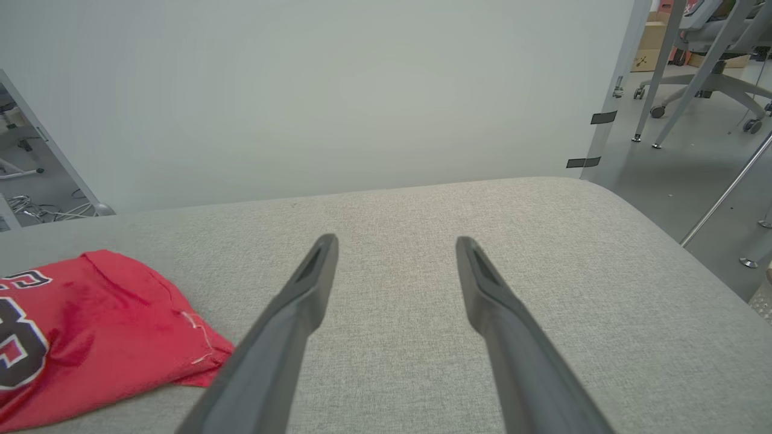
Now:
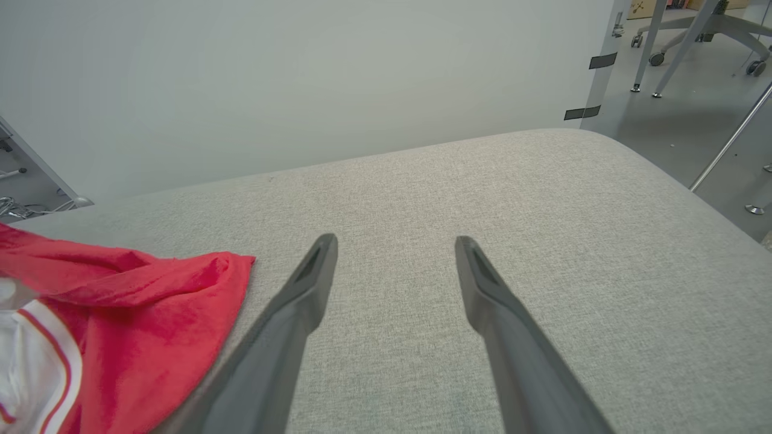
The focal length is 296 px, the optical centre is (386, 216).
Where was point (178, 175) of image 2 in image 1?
[199, 191]
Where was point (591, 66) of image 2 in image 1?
[592, 122]
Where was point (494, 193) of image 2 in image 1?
[500, 235]
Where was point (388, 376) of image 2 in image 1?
[401, 395]
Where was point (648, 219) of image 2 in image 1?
[638, 269]
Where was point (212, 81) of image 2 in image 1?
[244, 110]
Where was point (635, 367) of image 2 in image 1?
[620, 402]
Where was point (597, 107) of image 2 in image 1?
[597, 158]
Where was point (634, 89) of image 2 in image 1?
[635, 139]
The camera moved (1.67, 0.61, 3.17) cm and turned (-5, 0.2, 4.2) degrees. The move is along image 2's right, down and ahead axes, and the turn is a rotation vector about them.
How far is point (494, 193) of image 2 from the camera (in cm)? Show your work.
In image 1: (500, 235)
Lens distortion: small
Corrected for the turn = (500, 235) rotated by (5, -0.2, -4.2) degrees = (499, 201)
Parallax in y = 201 − 193 = 8 px, too small to triangulate
Depth by eye ≈ 30.0 cm
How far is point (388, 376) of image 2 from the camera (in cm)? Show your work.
In image 1: (401, 395)
Lens distortion: small
Corrected for the turn = (401, 395) rotated by (5, -0.2, -4.2) degrees = (411, 360)
Parallax in x = 411 − 388 = 23 px
Pixels from centre = 411 − 386 = 25 px
Depth = (focal length × move right − pixels from centre × move ahead) / parallax = (296 × 1.67 − 25 × 3.17) / 23 = (494.32 − 79.25) / 23 = 415.07 / 23 = 18.0 cm
